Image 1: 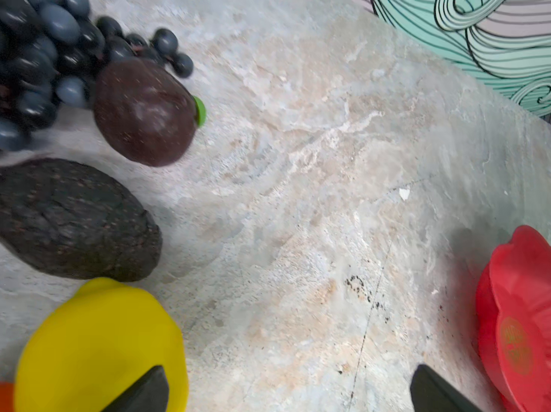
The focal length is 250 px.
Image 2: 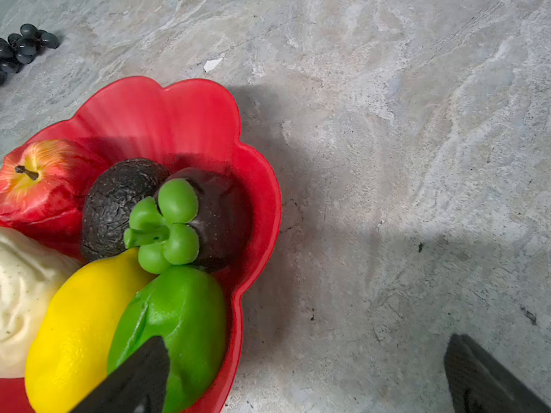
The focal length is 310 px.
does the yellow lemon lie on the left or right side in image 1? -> Left.
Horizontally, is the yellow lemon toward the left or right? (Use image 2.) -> Left.
